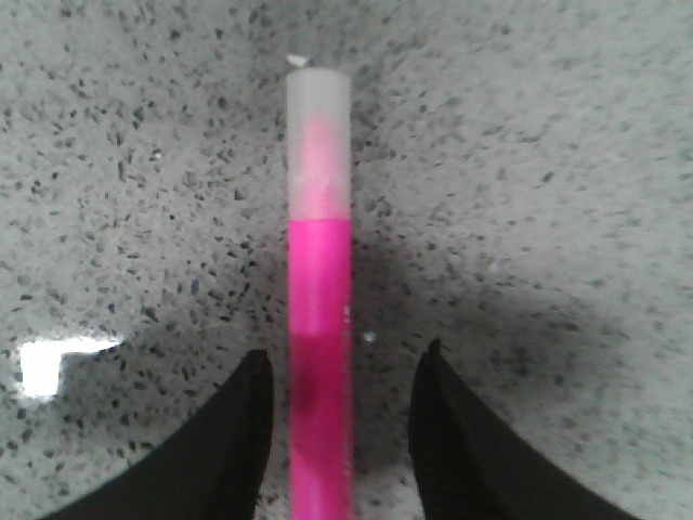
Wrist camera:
Pointing the fingers straight at the magenta pen calls for a shift of 0.2 inches left and 0.5 inches up.
The forward offset of the magenta pen from the gripper's fingertips along the tool axis is 0.2 inches.
